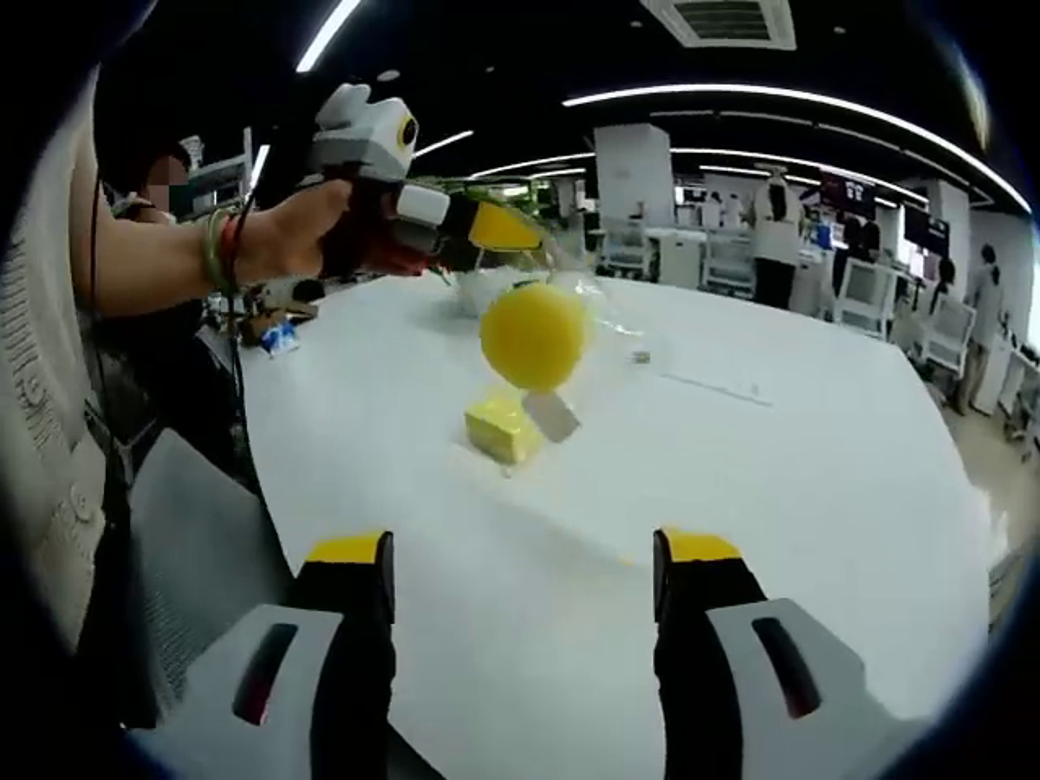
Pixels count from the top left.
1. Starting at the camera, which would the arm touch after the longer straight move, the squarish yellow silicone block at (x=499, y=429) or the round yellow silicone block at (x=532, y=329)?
the squarish yellow silicone block
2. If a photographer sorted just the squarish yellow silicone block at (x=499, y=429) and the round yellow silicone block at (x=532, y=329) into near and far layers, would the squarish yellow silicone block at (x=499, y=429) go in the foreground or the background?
the background
